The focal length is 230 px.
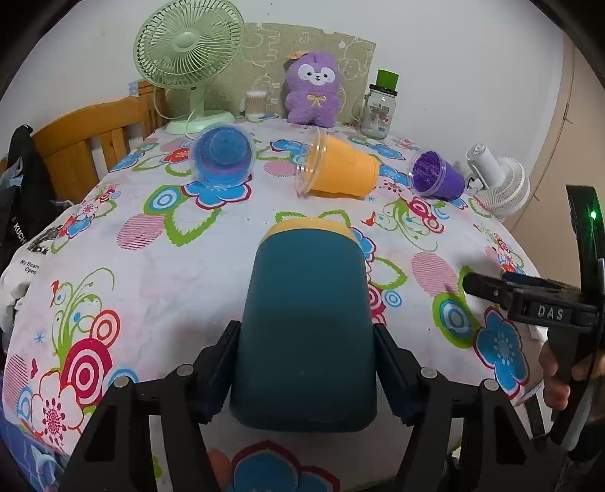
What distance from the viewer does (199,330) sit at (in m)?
0.13

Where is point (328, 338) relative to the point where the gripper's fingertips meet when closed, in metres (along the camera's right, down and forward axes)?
(0.010, -0.005, -0.042)

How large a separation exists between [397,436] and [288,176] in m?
0.29

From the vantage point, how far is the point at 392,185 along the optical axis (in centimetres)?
31.2

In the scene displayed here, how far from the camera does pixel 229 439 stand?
92 mm

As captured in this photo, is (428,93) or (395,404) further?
(428,93)

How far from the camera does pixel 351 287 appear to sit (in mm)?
108

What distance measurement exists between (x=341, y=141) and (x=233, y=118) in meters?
0.39

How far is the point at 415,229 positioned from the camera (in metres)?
0.24

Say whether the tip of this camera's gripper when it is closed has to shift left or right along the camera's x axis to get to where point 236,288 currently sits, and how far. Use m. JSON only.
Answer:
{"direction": "left", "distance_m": 0.048}

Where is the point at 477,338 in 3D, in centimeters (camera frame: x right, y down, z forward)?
(14.9, 6.4, 15.2)

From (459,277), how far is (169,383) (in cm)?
24.9

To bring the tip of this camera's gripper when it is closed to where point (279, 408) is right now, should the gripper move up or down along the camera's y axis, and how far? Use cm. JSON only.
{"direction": "down", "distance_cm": 1.8}

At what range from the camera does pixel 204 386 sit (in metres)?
0.07

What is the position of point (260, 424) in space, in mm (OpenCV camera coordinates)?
(-17, 63, 74)

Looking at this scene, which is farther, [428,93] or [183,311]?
[428,93]

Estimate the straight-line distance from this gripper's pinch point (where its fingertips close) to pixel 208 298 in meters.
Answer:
0.07

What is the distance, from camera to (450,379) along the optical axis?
0.418 feet

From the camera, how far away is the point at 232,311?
14.7 cm

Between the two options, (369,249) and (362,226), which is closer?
(369,249)

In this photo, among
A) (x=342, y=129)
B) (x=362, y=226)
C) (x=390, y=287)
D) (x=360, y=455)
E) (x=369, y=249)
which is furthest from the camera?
(x=342, y=129)

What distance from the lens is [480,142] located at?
657 mm

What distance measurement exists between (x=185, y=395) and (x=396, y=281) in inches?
6.83

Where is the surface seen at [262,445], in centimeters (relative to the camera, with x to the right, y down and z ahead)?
(-2.2, 9.4, 9.2)

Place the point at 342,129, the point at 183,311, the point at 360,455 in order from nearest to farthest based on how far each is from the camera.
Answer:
1. the point at 360,455
2. the point at 183,311
3. the point at 342,129

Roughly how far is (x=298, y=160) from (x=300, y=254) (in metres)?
0.26

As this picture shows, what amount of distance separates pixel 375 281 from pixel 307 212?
100mm
